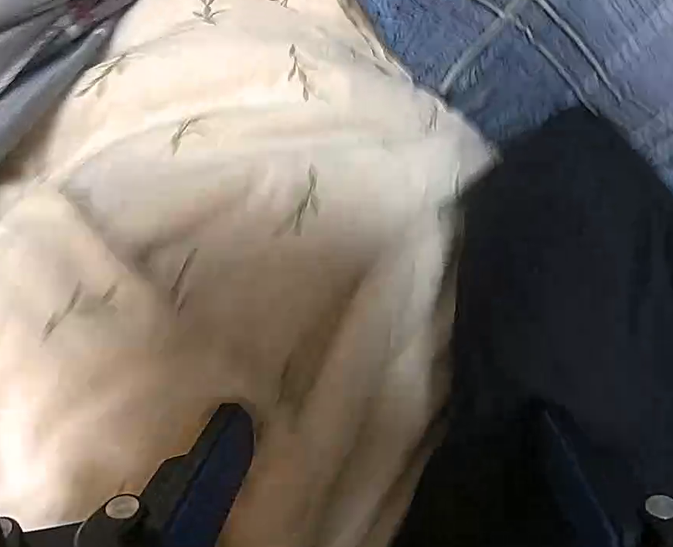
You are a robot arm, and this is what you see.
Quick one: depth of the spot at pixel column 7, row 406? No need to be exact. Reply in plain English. Depth: 4 inches.
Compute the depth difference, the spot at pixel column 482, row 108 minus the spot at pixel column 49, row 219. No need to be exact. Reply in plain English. The spot at pixel column 482, row 108 is farther by 4 inches.
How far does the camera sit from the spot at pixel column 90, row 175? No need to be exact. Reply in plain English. It's roughly 5 inches from the lens.
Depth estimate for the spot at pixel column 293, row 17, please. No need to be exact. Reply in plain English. Its depth is about 7 inches.
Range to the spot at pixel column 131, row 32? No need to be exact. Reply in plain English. It's roughly 6 inches from the lens.
